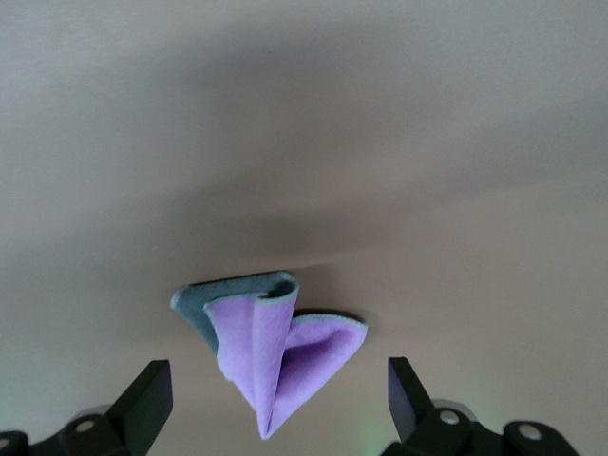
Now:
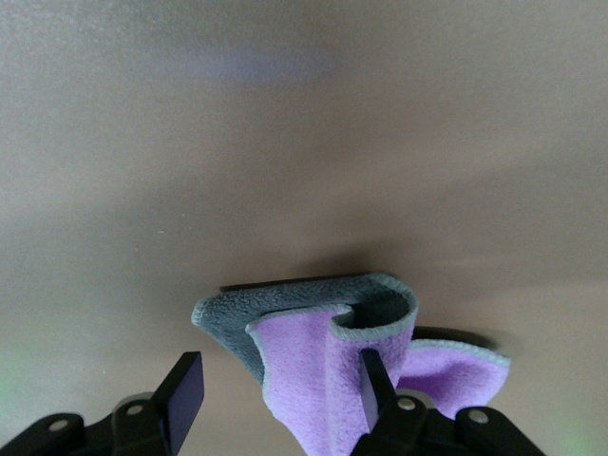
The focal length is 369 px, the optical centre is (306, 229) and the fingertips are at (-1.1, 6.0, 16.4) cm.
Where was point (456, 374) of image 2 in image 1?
[338, 337]
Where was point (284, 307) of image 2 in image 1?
[228, 293]
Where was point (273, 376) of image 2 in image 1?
[223, 345]
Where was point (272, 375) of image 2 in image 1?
[223, 345]
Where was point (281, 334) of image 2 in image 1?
[227, 315]
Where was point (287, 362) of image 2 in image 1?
[232, 334]
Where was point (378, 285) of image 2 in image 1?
[279, 277]
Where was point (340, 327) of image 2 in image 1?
[258, 298]
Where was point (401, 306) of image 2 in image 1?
[290, 287]
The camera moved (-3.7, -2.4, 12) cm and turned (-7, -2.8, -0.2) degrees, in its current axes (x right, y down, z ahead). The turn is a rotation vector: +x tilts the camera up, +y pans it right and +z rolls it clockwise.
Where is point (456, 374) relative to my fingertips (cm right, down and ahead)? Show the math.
Match in image 1: (338, 337)
Lens distortion: small
Corrected for the turn = (338, 337) rotated by (7, 2.8, 0.2) degrees = (355, 290)
Shift in x = 355 − 456 = -101 px
Pixels from centre = 355 − 306 = 49 px
Depth = (focal length × move right − pixels from centre × move ahead) ÷ shift = (369 × (-3.7) − 49 × 12) ÷ (-101) = (-1365.3 − 588) ÷ (-101) = -1953.3 ÷ (-101) = 19.3 cm
Right of the camera = (x − centre x) × depth ÷ focal length = (456 − 306) × 19.3 ÷ 369 = 7.8 cm
Down from the camera = (y − centre y) × depth ÷ focal length = (374 − 229) × 19.3 ÷ 369 = 7.6 cm
From the fingertips = (right, down, depth) − fingertips = (7.8, 7.6, 19.3) − (-1.1, 6.0, 16.4) = (8.9, 1.6, 2.9) cm
If I closed now, would that point be between the fingertips? no
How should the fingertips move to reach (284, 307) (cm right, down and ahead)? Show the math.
Match in image 1: (228, 293)
Lens distortion: small
Corrected for the turn = (228, 293) rotated by (7, 2.8, 0.2) degrees = (247, 247)
Shift in y = 247 − 307 = -60 px
Pixels from centre = 247 − 229 = 18 px
Depth = (focal length × move down − pixels from centre × move ahead) ÷ shift = (369 × (-2.4) − 18 × 12) ÷ (-60) = (-885.6 − 216) ÷ (-60) = -1101.6 ÷ (-60) = 18.4 cm
Right of the camera = (x − centre x) × depth ÷ focal length = (284 − 306) × 18.4 ÷ 369 = -1.1 cm
Down from the camera = (y − centre y) × depth ÷ focal length = (307 − 229) × 18.4 ÷ 369 = 3.9 cm
From the fingertips = (right, down, depth) − fingertips = (-1.1, 3.9, 18.4) − (-1.1, 6.0, 16.4) = (0.0, -2.1, 2.0) cm
If I closed now, would that point be between the fingertips? no
